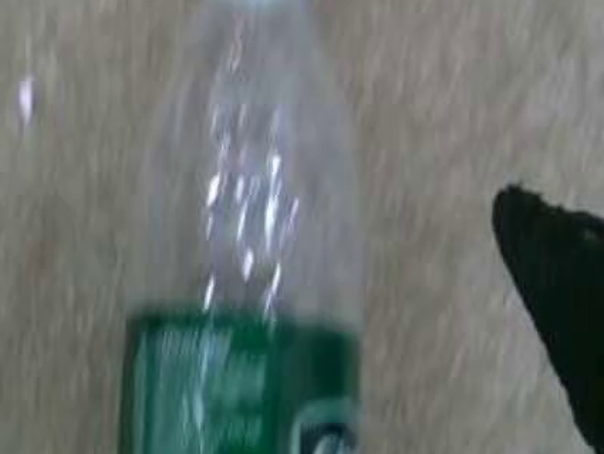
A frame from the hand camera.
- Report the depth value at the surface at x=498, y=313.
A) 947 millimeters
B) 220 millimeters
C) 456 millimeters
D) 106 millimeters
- B
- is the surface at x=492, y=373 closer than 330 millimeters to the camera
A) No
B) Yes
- B
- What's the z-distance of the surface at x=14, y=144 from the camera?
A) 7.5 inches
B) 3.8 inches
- A
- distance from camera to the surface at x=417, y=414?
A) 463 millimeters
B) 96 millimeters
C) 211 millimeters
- C
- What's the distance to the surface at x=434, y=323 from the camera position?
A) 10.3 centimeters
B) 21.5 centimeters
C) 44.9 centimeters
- B
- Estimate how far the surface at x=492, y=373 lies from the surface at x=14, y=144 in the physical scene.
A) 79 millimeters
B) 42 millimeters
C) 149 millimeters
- C
